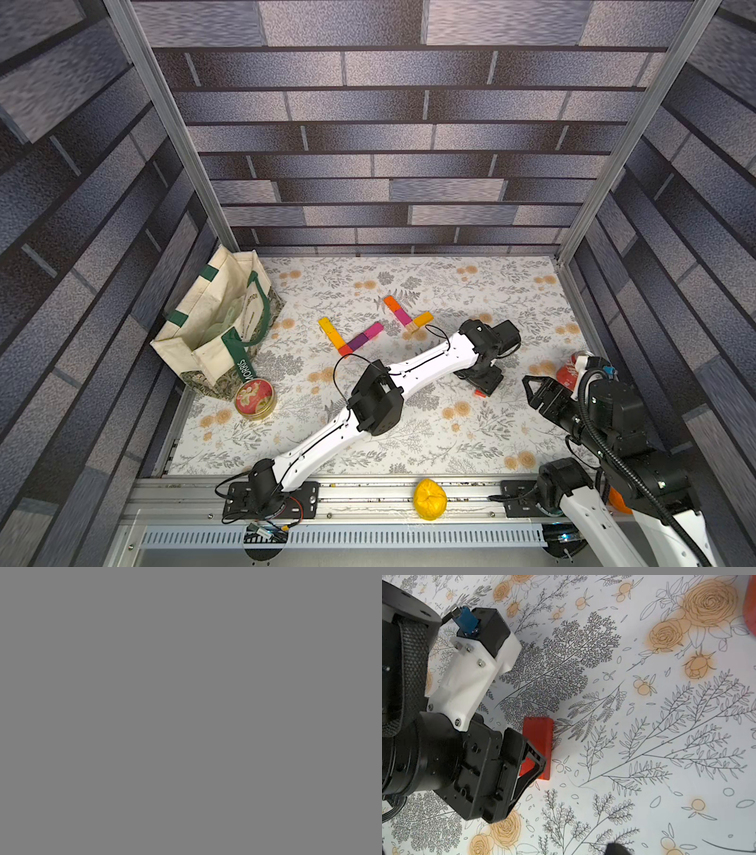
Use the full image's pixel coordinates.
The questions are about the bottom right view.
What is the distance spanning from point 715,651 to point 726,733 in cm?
6.6

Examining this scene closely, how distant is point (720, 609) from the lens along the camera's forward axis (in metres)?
0.291

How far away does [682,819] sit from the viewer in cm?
26.6

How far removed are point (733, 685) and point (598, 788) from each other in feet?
0.443

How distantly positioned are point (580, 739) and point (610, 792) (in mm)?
53

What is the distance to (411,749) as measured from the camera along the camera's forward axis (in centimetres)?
17.2

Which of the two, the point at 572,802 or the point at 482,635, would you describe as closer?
the point at 482,635

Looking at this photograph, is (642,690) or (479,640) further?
(642,690)

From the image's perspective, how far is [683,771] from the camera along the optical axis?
0.273 m

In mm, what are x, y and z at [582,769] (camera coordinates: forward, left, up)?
(298, -9, -49)

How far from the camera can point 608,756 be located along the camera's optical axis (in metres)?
0.294

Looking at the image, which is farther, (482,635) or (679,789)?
(679,789)

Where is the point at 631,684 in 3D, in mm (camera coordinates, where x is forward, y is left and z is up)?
(301, -55, 28)

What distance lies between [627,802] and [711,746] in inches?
3.09

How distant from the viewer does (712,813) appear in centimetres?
26.2

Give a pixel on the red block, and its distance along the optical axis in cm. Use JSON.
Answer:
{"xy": [539, 734], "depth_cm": 30.3}

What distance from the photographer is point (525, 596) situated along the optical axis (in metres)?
0.367

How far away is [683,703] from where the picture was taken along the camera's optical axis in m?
0.284
